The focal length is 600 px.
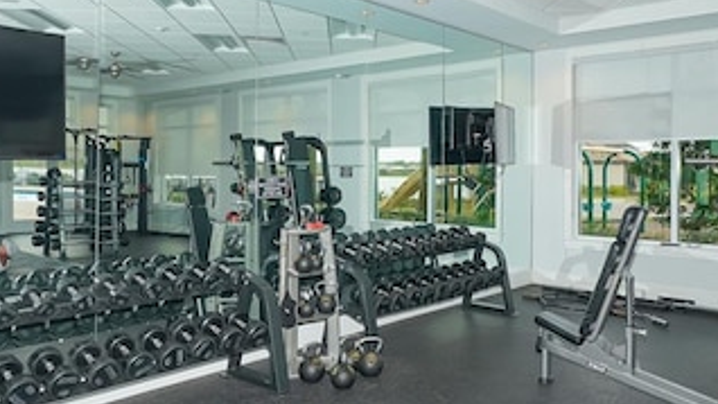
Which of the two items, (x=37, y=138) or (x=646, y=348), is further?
(x=646, y=348)

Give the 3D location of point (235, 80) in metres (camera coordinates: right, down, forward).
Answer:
(-0.89, -0.92, 4.57)

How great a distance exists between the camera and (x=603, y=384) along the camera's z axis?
11.6 ft

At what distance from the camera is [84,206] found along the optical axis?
3.58 metres

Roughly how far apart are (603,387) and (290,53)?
3.21m

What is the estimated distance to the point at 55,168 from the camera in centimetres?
340

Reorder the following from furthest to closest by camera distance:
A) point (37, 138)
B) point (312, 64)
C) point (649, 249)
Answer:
point (649, 249) → point (312, 64) → point (37, 138)

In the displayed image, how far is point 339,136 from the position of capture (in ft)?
16.7

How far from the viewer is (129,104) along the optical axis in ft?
12.7

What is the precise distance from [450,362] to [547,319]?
0.85 metres

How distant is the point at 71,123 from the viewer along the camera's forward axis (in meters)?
3.41

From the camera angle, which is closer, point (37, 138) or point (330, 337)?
point (37, 138)

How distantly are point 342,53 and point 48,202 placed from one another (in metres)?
2.63

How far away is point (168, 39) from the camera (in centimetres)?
441

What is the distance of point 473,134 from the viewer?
5439 mm

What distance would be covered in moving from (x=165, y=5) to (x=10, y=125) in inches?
61.7

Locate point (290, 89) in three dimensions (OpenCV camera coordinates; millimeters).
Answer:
(-514, -892, 4740)

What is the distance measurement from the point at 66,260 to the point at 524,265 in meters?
4.72

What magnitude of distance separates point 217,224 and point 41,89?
162cm

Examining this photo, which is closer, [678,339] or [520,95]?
[678,339]

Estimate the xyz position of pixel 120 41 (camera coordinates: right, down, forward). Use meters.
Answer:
(-1.46, -1.01, 3.86)

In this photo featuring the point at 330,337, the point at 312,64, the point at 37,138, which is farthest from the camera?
the point at 312,64

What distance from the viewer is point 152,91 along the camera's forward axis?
4.10 m
